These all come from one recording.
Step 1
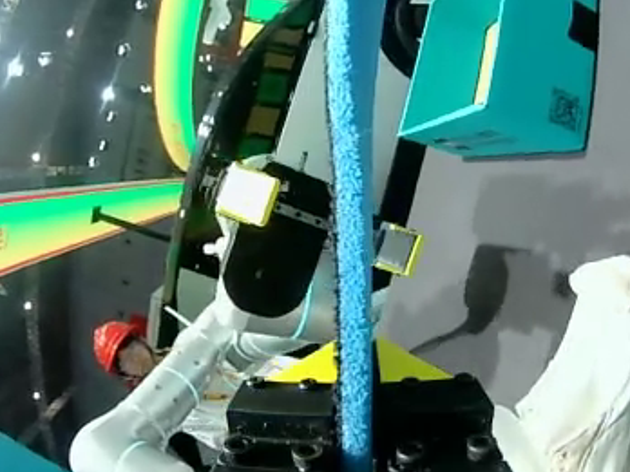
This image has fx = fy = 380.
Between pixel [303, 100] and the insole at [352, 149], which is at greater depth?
pixel [303, 100]
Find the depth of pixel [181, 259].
2.79 metres
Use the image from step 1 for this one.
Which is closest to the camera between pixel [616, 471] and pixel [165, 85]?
pixel [616, 471]
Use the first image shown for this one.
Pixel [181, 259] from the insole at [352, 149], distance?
2.91 metres
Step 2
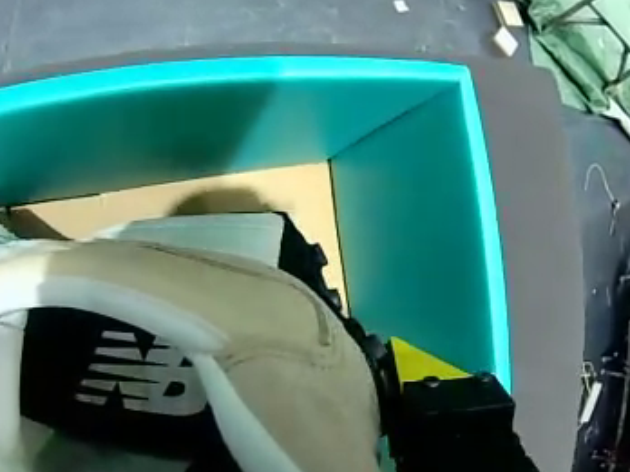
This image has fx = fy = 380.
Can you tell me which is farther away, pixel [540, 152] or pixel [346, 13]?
pixel [346, 13]
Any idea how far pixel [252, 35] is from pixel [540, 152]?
0.95 metres
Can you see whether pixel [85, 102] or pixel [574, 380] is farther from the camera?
pixel [574, 380]
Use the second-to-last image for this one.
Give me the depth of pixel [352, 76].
0.07 metres
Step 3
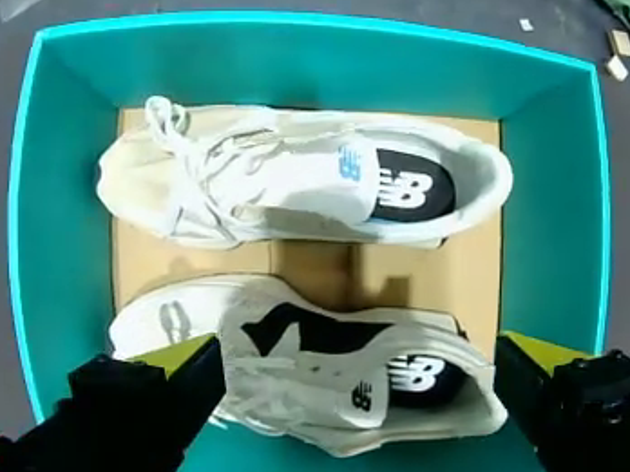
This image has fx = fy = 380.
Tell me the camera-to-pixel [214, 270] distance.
0.31 metres
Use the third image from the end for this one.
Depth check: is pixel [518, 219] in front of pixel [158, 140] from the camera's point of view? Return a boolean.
true
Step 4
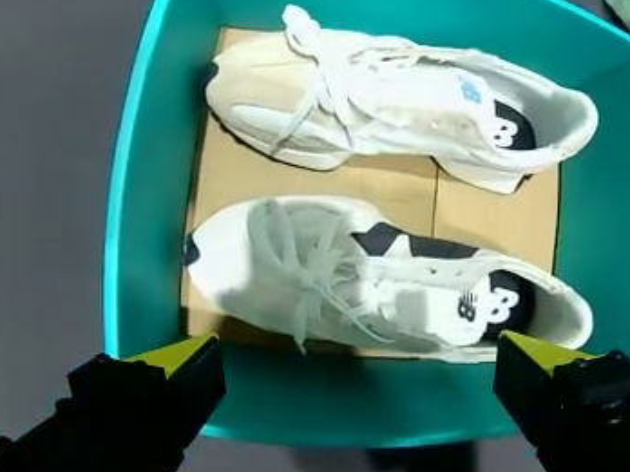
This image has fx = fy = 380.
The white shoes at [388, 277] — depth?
0.23 metres
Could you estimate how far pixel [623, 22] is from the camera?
1.16 metres
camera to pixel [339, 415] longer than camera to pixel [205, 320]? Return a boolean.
false
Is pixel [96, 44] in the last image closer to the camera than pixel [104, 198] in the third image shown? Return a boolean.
false
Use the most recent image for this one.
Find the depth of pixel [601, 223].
0.27 metres
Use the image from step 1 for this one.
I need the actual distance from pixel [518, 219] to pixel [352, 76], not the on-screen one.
0.48 metres
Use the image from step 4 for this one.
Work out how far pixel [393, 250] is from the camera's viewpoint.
0.24 metres
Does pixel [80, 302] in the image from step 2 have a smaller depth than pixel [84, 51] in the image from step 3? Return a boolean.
true
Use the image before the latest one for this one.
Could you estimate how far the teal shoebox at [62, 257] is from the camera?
0.22 metres
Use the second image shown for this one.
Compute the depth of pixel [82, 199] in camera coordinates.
0.20 metres
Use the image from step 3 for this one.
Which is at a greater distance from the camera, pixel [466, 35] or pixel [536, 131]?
pixel [536, 131]
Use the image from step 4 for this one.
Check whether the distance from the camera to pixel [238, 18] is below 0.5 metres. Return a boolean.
true
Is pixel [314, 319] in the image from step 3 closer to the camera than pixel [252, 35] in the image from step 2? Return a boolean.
true
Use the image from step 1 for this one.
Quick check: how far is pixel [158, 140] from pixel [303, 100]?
4.78 metres
